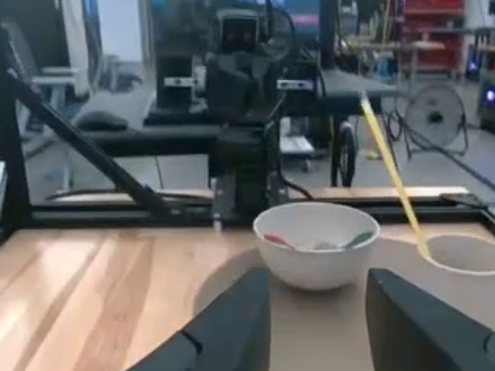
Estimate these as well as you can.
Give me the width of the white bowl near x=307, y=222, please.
About 12.8 cm.
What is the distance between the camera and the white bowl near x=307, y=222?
About 68.6 cm.
